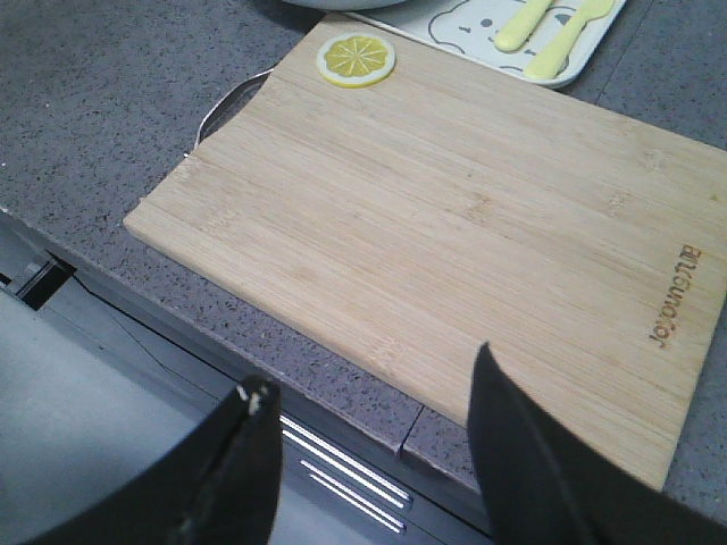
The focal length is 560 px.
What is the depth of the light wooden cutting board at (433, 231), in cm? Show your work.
Real size ≈ 32.6 cm
Endpoints: (198, 148), (712, 329)
Apparent size = sqrt((712 - 198)^2 + (329 - 148)^2) = 545 px
Distance from the camera = focal length * real size / apparent size = 560 * 32.6 / 545 = 33.5 cm
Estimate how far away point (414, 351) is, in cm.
29.9
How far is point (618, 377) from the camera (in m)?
0.29
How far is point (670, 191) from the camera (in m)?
0.34
